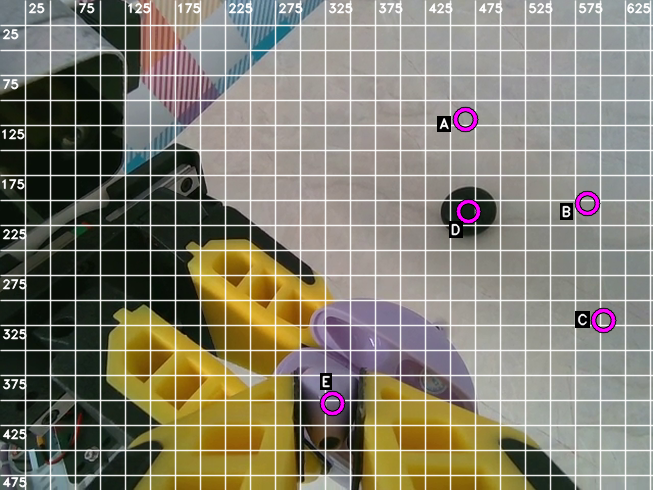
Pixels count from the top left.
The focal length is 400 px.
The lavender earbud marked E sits three inches from the camera.
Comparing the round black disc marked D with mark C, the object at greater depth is the round black disc marked D.
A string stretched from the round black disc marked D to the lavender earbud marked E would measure thirteen inches.
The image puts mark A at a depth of seventeen inches.
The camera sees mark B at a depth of fourteen inches.
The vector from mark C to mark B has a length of four inches.
